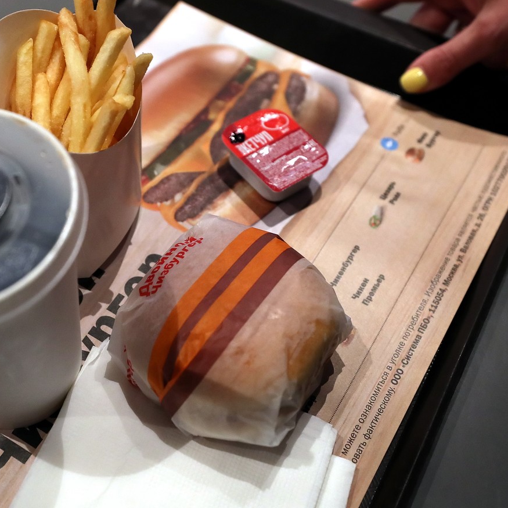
<question>What's the minimum gripper opening that fits around the french fry at pixel (77, 81)?</question>
<answer>around 0.7cm</answer>
<question>Does the wrapped burger fit in 25cm of space side to side?</question>
<answer>yep</answer>
<question>The french fry at pixel (77, 81) is how far from the camera?</question>
<answer>around 29.1cm</answer>
<question>How far away does the carton of french fries sit from the point where this was shot?</question>
<answer>around 29.0cm</answer>
